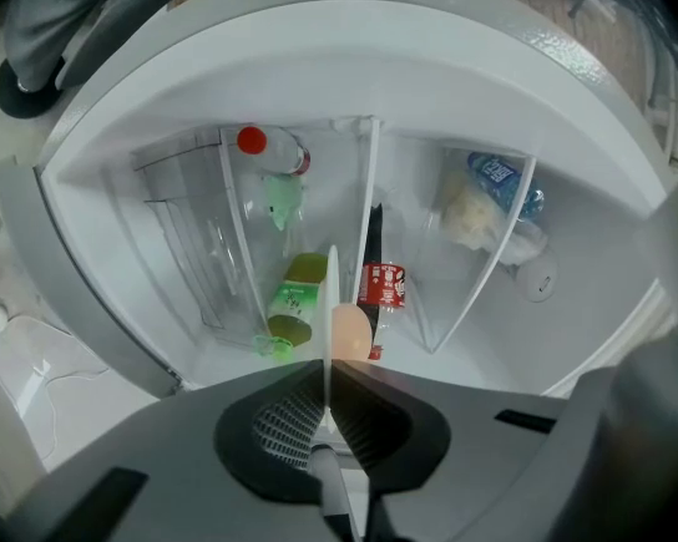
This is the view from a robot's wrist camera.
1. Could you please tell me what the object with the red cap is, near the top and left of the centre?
It is a clear plastic bottle lying on its side.
2. Ranking the spot at pixel (482, 292) and the point at (352, 333) by distance from the camera, which comes out farther?
the spot at pixel (482, 292)
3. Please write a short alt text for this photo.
A wide-angle view from a gripper reaching into an open white fridge holding a few drinks and other items.
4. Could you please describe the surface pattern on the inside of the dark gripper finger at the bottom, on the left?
A grid of small raised bumps
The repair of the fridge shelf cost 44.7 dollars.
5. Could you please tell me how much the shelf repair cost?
The shelf repair cost 44.7 dollars.
